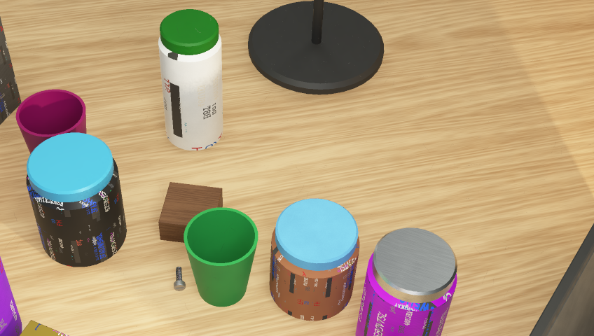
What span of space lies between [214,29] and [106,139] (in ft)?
0.646

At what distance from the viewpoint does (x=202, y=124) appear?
953mm

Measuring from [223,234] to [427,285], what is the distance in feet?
0.722

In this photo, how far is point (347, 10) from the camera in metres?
1.143

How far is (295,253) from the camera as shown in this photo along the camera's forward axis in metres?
0.780

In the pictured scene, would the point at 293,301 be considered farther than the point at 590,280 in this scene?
Yes

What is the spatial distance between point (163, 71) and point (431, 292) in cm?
37.2

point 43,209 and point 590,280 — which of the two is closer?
point 590,280

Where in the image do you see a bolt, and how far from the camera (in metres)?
(179, 282), 0.854 metres

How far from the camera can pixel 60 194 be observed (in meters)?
0.793

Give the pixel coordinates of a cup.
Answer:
[221, 246]

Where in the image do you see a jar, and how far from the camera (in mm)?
[314,259], 777 mm

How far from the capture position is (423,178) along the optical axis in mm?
976

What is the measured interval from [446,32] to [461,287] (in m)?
0.399

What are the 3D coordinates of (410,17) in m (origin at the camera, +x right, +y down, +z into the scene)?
(0.149, -0.198, 1.168)

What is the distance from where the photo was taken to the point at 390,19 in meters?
1.163

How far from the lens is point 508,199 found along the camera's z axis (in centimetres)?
96.1

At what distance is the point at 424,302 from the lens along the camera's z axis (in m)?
0.728

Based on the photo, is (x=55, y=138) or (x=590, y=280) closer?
(x=590, y=280)

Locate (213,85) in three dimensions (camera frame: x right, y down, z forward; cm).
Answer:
(-8.7, -8.5, 92.4)
